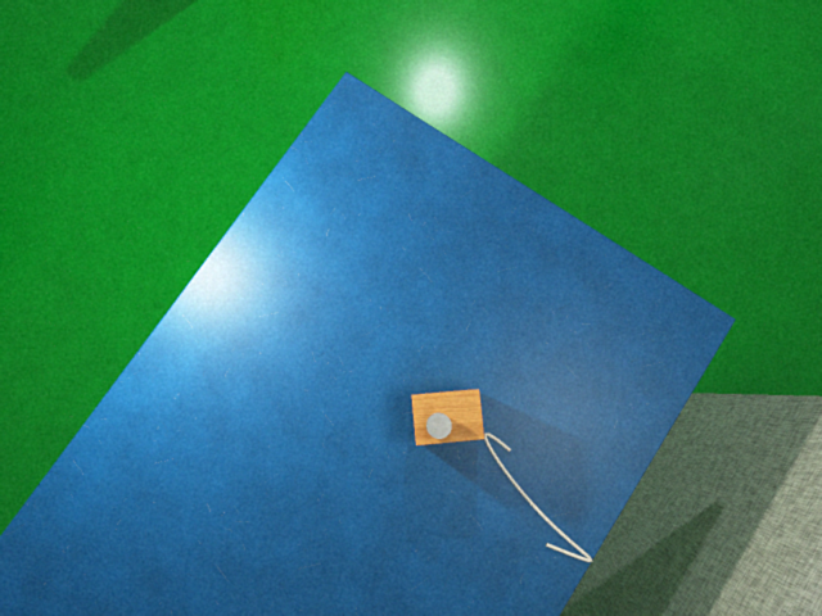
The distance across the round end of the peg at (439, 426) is 3.3 cm.
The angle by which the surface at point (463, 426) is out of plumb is 90 deg.
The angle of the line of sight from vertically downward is 8 deg.
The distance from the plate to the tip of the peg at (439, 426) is 1.7 cm.
